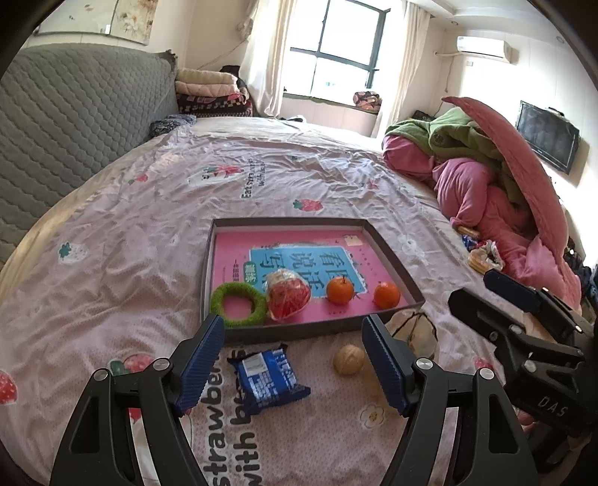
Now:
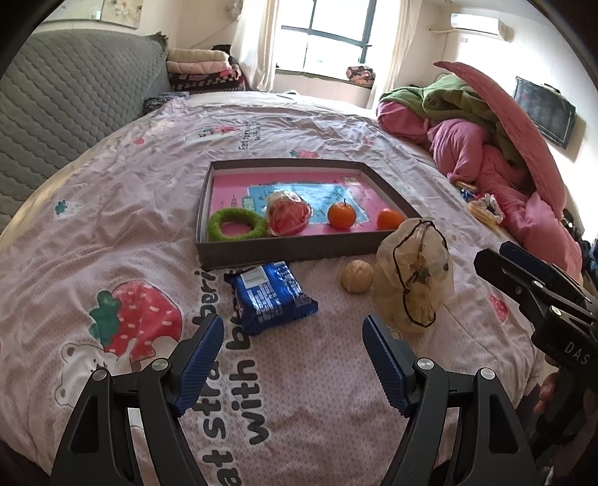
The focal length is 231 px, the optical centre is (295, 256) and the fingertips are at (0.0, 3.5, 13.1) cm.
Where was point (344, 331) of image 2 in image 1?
[333, 408]
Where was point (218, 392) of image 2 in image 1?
[224, 458]
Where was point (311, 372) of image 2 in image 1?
[302, 443]
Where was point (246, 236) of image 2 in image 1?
[247, 321]
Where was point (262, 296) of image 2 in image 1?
[261, 385]
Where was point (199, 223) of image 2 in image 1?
[202, 300]
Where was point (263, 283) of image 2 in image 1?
[262, 372]
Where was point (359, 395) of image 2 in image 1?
[340, 463]
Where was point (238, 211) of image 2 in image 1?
[239, 287]
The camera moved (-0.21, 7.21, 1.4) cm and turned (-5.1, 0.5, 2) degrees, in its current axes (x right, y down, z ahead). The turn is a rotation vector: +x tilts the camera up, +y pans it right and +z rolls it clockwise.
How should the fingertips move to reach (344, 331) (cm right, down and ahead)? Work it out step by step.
In image 1: (333, 408)
Lens distortion: too large to triangulate
Estimated depth: about 20.3 cm
Right of the camera: about 4.6 cm
Down from the camera: about 6.9 cm
Offset = (right, down, depth) - fingertips = (4.6, 6.9, 20.3) - (0.0, 3.5, 13.1) = (4.6, 3.4, 7.2) cm
Between the fingers? no
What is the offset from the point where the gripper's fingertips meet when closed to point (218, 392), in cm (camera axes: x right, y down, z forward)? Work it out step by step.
In image 1: (224, 458)
Lens distortion: too large to triangulate
Estimated depth: about 14.6 cm
Right of the camera: about -5.8 cm
Down from the camera: about 10.3 cm
Offset = (right, down, depth) - fingertips = (-5.8, 10.3, 14.6) - (0.0, 3.5, 13.1) = (-5.8, 6.8, 1.5) cm
Between the fingers? no
